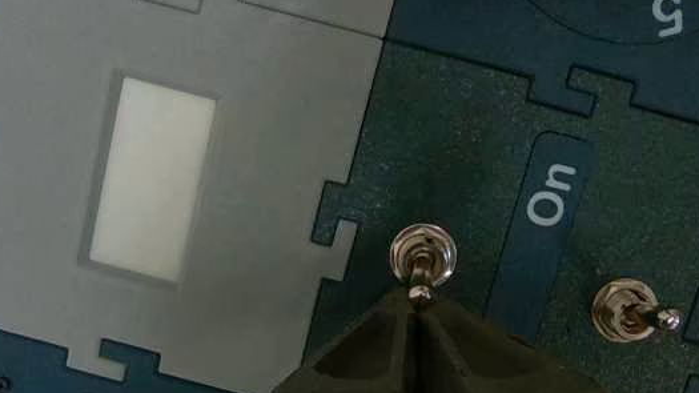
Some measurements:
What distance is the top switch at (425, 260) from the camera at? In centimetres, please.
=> About 14.5 centimetres
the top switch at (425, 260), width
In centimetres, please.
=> About 1.7 centimetres
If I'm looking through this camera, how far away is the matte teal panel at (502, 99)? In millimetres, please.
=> About 141 millimetres
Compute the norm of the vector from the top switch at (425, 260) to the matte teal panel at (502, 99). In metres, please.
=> About 0.044 metres
